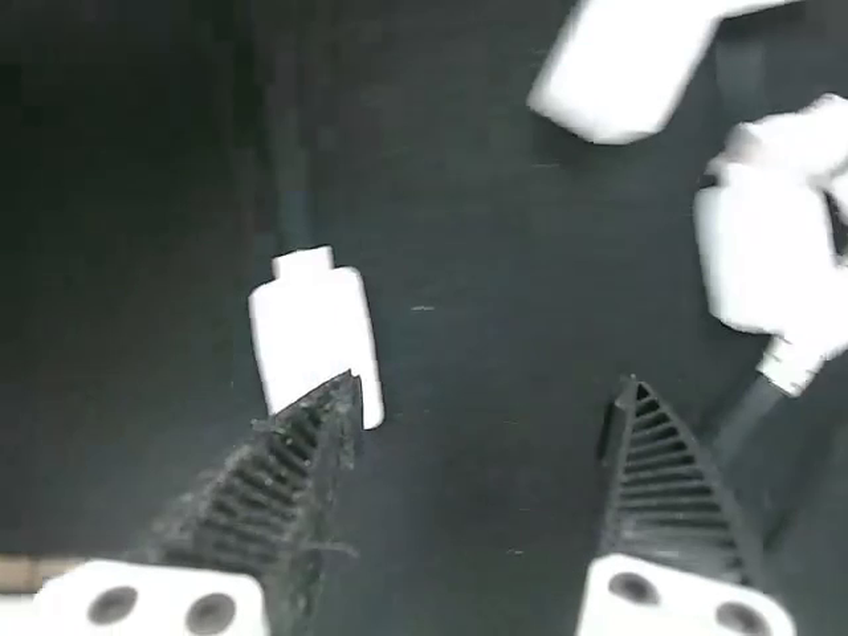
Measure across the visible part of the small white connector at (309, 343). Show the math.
True size ≈ 3.9 cm
Endpoints: (254, 353), (373, 333)
Size in the image = √((373 − 254)² + (353 − 333)²) = 121 px
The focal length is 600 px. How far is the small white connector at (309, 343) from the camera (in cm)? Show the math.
Distance = focal length × true size ÷ size in the image = 600 × 3.9 ÷ 121 = 19.3 cm
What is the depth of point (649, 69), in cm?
18.8
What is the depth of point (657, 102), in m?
0.194
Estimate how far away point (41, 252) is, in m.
0.178
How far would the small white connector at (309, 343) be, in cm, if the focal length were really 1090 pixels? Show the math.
Distance = focal length × true size ÷ size in the image = 1090 × 3.9 ÷ 121 = 35.1 cm
